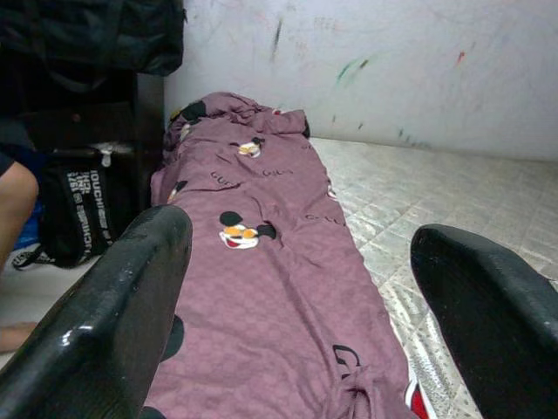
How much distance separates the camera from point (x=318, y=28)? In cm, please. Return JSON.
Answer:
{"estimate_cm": 124}
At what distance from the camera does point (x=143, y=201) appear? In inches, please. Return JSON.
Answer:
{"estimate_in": 45}
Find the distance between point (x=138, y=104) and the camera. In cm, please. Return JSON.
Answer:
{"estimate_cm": 95}
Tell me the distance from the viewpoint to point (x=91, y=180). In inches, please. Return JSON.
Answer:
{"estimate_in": 41}
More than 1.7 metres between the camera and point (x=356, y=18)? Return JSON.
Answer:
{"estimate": false}
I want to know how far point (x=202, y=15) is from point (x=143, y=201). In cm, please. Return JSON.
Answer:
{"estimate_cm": 64}
